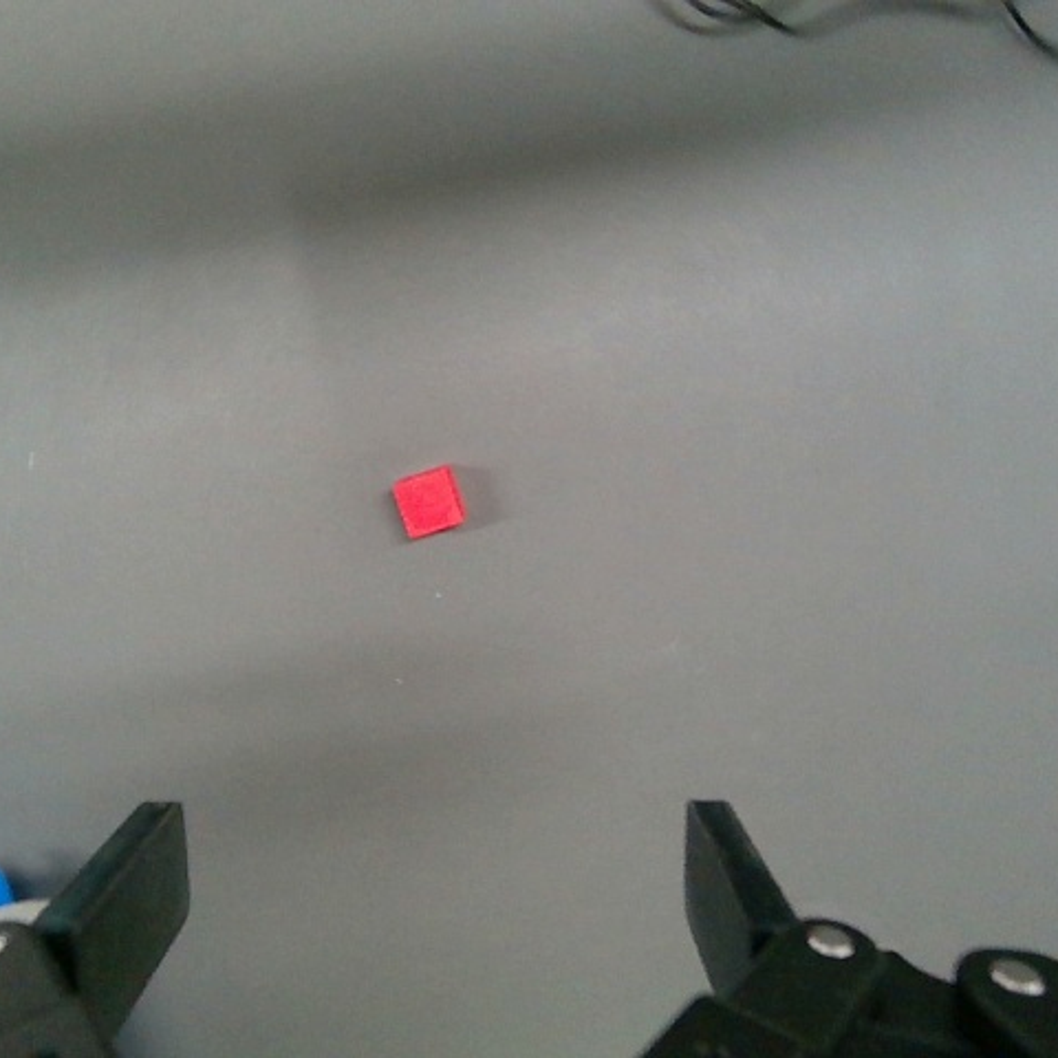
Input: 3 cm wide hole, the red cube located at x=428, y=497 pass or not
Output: No.
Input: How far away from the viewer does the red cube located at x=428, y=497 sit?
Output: Approximately 56.2 cm.
